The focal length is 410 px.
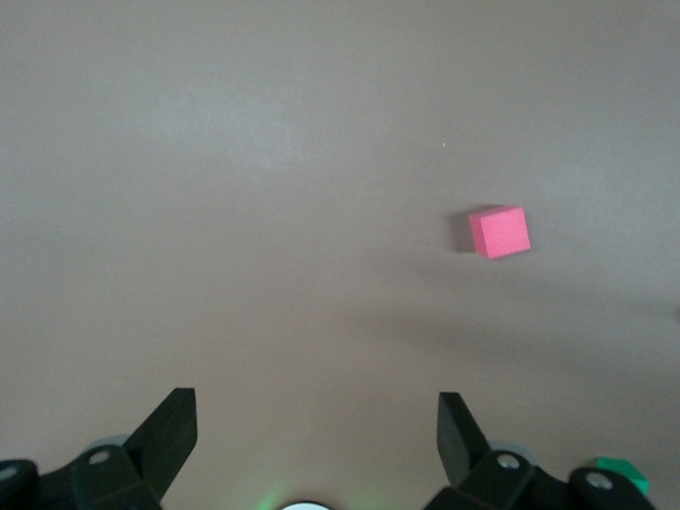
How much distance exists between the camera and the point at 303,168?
620 millimetres

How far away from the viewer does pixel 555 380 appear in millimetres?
662

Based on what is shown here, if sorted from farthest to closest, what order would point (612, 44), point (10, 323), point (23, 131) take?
point (10, 323), point (23, 131), point (612, 44)

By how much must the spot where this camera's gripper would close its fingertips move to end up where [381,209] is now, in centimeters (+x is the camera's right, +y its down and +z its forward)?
(6.9, -13.8, 46.2)

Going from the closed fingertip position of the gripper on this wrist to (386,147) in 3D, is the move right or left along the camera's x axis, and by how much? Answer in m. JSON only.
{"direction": "right", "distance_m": 0.074}

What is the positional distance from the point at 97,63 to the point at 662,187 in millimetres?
858

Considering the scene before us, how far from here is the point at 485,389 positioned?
0.669 m

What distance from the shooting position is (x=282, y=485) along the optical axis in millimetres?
715

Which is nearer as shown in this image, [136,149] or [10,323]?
[136,149]

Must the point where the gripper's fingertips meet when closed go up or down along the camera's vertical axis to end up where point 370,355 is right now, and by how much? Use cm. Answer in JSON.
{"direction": "down", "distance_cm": 9.3}

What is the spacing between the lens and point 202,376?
685 millimetres

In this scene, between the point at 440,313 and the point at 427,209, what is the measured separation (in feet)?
0.543

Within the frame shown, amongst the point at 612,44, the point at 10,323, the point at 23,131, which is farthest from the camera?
the point at 10,323

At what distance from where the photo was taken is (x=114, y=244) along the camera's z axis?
0.652 metres

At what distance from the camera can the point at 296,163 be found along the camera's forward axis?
61.9cm

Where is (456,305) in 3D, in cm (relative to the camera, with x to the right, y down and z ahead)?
(17.8, 7.2, 64.7)

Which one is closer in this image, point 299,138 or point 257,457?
point 299,138

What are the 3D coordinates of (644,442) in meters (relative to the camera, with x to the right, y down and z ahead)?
(0.497, 0.302, 0.675)

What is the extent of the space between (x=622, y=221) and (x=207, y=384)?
0.703 m

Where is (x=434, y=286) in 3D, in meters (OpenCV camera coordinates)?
(0.142, 0.042, 0.643)

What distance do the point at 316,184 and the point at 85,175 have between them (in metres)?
0.360

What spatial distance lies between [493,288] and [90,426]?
71.9cm

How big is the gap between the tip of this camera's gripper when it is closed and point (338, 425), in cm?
56.9

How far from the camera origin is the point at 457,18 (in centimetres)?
57.6

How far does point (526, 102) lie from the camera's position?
0.591 m

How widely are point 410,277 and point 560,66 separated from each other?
14.62 inches

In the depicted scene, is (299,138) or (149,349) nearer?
(299,138)
